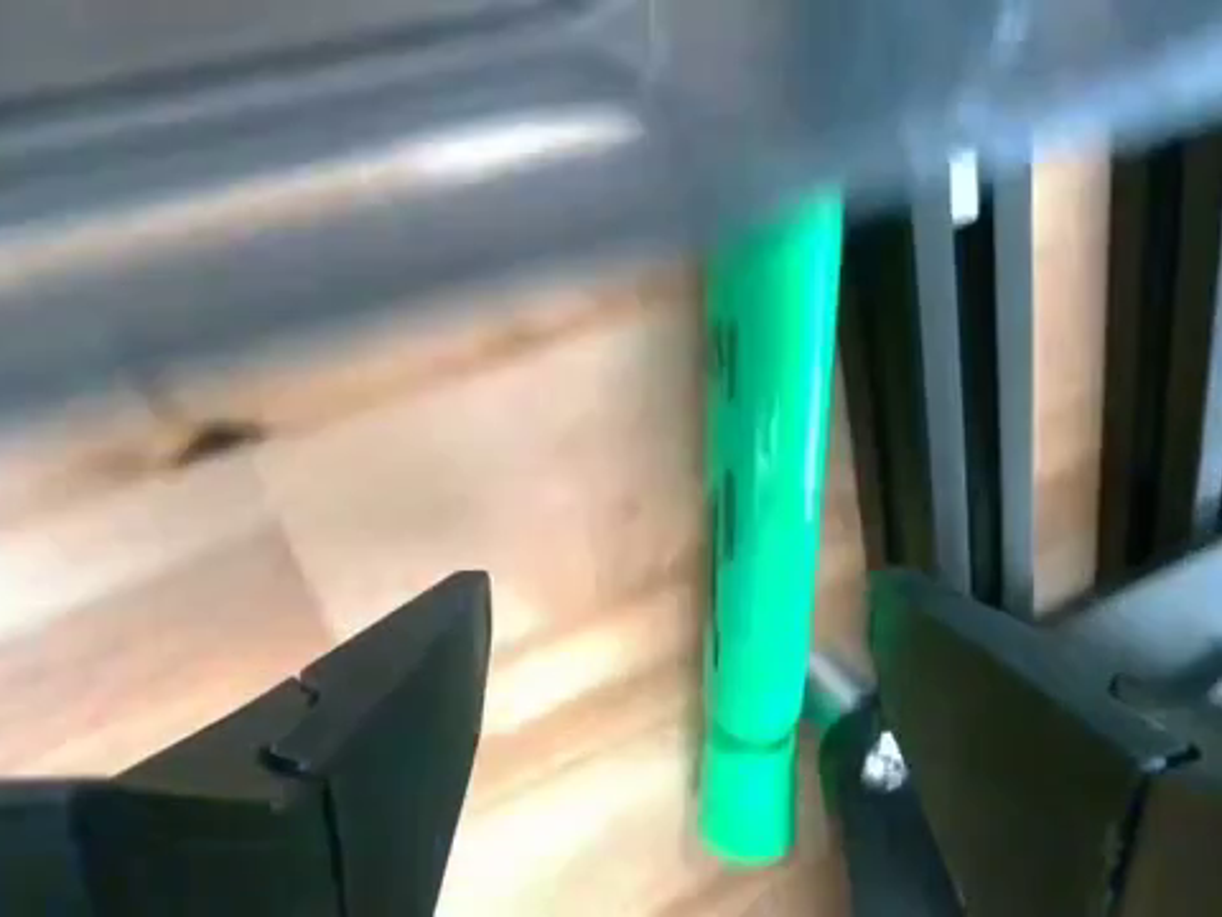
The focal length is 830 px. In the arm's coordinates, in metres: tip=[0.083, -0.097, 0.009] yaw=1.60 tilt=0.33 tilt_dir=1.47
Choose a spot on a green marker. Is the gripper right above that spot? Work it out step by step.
Green marker: at (762, 510)
Going straight down, the gripper lands at: (627, 515)
Offset right in the picture ≈ 0.015 m
Offset up in the picture ≈ 0.006 m
Picture right, in the arm's axes = (cos(yaw), sin(yaw)) = (cos(1.60), sin(1.60)) = (-0.029, 1.000)
Picture up, in the arm's axes = (-sin(yaw), cos(yaw)) = (-1.000, -0.029)
Move = offset right × picture right + offset up × picture up = 0.015 × (-0.029, 1.000) + 0.006 × (-1.000, -0.029) = (-0.006, 0.015) m
Goal = tip + move = (0.083, -0.097) + (-0.006, 0.015) = (0.077, -0.082) m
Distance to move = √((-0.006)² + 0.015²) = 0.016 m
Lined up (within 0.02 m)? 0.016 < 0.02, so yes
